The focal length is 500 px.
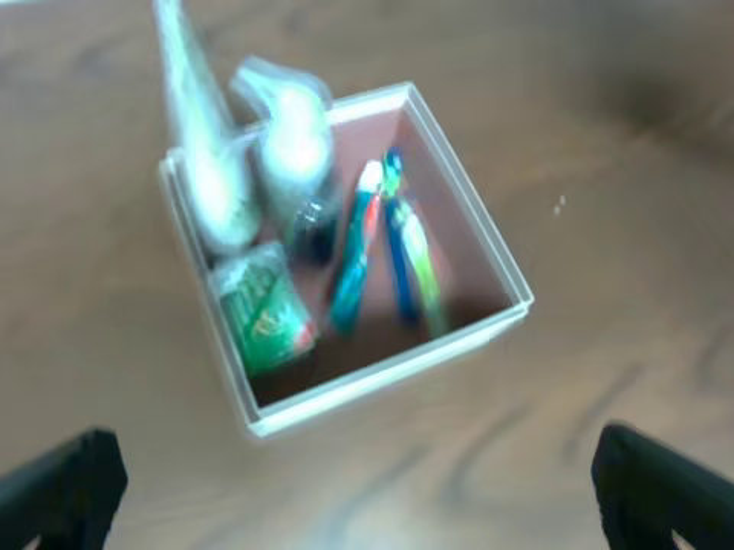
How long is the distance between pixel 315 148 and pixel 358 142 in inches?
4.56

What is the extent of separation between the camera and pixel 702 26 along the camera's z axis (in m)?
0.585

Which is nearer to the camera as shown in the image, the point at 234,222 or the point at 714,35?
the point at 234,222

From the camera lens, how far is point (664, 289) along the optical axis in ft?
1.479

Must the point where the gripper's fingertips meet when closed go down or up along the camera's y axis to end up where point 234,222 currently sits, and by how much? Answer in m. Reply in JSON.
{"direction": "up", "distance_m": 0.070}

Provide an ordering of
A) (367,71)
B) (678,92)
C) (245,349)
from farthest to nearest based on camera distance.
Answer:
1. (678,92)
2. (367,71)
3. (245,349)

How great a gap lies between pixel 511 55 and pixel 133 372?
482 millimetres

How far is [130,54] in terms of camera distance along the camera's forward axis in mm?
478

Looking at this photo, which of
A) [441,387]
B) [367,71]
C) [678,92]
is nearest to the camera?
[441,387]

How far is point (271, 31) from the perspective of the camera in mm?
509

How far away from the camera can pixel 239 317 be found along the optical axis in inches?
14.27

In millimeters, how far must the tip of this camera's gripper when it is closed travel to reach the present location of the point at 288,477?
289

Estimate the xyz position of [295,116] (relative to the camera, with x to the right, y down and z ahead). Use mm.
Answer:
(-40, -88, 276)

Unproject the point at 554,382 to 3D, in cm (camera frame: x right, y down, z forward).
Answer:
(15.1, 8.7, 40.7)

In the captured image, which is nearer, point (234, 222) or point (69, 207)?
point (234, 222)

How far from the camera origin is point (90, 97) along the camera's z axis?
454mm

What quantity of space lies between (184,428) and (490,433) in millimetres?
231

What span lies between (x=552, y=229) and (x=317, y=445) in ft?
0.924

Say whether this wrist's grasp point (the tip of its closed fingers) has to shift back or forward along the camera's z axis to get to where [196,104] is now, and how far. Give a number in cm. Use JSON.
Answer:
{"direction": "forward", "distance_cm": 13.4}

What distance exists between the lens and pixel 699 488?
0.070 meters

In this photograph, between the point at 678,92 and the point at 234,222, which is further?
the point at 678,92

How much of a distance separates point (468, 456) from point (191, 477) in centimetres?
20.4

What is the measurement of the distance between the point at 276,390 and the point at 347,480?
3.33 inches

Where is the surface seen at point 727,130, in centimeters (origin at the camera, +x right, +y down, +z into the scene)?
(37.5, -15.1, 53.0)

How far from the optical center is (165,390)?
0.367m

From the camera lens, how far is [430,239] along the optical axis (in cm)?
43.4

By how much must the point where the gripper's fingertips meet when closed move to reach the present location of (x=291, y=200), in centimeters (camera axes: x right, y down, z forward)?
(-4.4, -8.2, 22.5)
